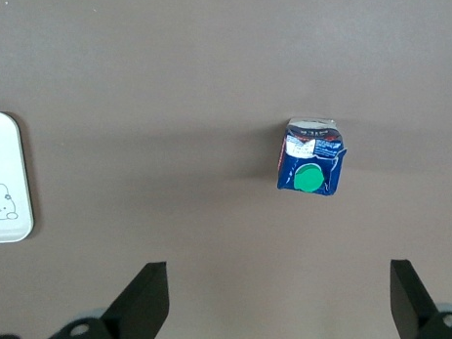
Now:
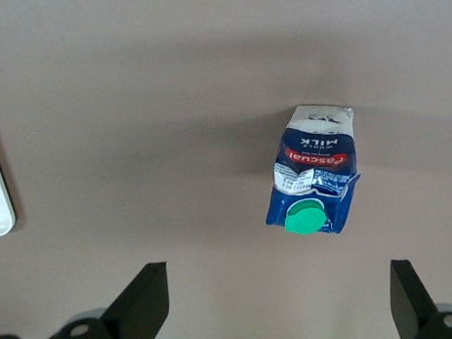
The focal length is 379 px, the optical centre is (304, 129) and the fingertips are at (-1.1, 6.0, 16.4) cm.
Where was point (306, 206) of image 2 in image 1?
[309, 168]
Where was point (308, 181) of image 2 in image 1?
[310, 148]
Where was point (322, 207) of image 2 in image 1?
[320, 170]
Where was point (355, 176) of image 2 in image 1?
[343, 150]
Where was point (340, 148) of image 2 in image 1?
[330, 134]
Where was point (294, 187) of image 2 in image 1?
[301, 152]
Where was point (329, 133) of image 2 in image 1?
[320, 128]
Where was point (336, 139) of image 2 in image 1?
[326, 130]
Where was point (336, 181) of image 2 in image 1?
[331, 147]
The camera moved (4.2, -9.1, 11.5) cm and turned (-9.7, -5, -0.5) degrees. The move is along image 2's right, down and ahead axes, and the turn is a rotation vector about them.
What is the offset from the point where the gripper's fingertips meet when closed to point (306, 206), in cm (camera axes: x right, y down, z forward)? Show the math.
Match in image 1: (309, 168)
Lens distortion: small
Without the rotation = (309, 168) rotated by (9.7, 5, 0.5) degrees = (342, 104)
Shift in y = 104 − 206 = -102 px
Pixels from centre = 104 − 129 = -25 px
Depth = (focal length × move down − pixels from centre × move ahead) ÷ shift = (379 × (-9.1) − (-25) × 11.5) ÷ (-102) = (-3448.9 − (-287.5)) ÷ (-102) = -3161.4 ÷ (-102) = 31.0 cm
Right of the camera = (x − centre x) × depth ÷ focal length = (306 − 304) × 31.0 ÷ 379 = 0.2 cm
Down from the camera = (y − centre y) × depth ÷ focal length = (206 − 129) × 31.0 ÷ 379 = 6.3 cm
From the fingertips = (right, down, depth) − fingertips = (0.2, 6.3, 31.0) − (-1.1, 6.0, 16.4) = (1.3, 0.3, 14.6) cm
Between the fingers? no
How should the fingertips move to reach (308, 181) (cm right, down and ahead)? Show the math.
Match in image 1: (310, 148)
Lens distortion: small
Without the rotation = (310, 148) rotated by (9.7, 5, 0.5) degrees = (344, 84)
Shift in y = 84 − 181 = -97 px
Pixels from centre = 84 − 129 = -45 px
Depth = (focal length × move down − pixels from centre × move ahead) ÷ shift = (379 × (-9.1) − (-45) × 11.5) ÷ (-97) = (-3448.9 − (-517.5)) ÷ (-97) = -2931.4 ÷ (-97) = 30.2 cm
Right of the camera = (x − centre x) × depth ÷ focal length = (308 − 304) × 30.2 ÷ 379 = 0.3 cm
Down from the camera = (y − centre y) × depth ÷ focal length = (181 − 129) × 30.2 ÷ 379 = 4.1 cm
From the fingertips = (right, down, depth) − fingertips = (0.3, 4.1, 30.2) − (-1.1, 6.0, 16.4) = (1.4, -1.9, 13.8) cm
Between the fingers? no
